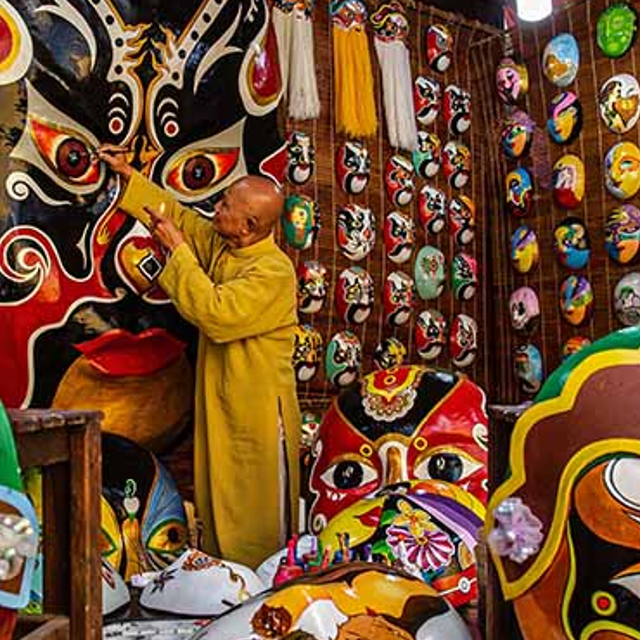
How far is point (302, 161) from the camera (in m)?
4.273
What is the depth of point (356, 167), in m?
4.480
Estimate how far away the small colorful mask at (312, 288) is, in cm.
425.4
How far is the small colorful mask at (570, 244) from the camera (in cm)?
452.7
